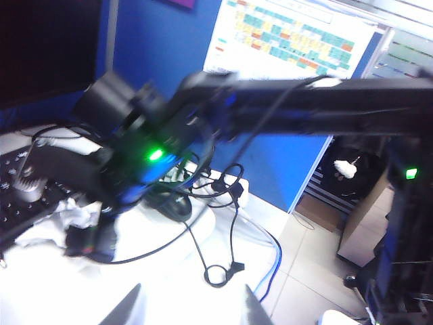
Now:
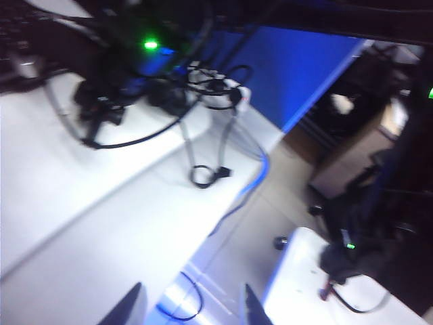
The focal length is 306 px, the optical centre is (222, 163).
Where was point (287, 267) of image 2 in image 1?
out of view
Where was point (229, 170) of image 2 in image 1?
[243, 264]
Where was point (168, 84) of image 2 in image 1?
[172, 196]
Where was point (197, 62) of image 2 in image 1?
[197, 168]
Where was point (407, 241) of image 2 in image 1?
[428, 308]
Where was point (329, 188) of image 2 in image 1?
[358, 255]
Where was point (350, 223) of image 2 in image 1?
[371, 300]
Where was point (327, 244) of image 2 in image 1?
[357, 323]
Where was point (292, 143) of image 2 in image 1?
[307, 213]
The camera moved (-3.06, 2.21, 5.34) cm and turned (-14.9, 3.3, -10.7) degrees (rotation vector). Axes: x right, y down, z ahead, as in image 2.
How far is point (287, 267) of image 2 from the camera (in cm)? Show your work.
Match in image 1: out of view, so can't triangulate
Depth ≈ 52.2 cm
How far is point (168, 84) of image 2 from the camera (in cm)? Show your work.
Match in image 1: (172, 196)
Lens distortion: small
Without the rotation = (172, 196) rotated by (14.9, -3.3, 10.7) degrees = (155, 104)
Shift in y = 104 - 84 = 20 px
Pixels from centre = 104 - 163 = -59 px
Depth = (focal length × move down - pixels from centre × move ahead) / shift = (306 × 2.21 - (-59) × 5.34) / 20 = (676.26 - (-315.06)) / 20 = 991.32 / 20 = 49.6 cm
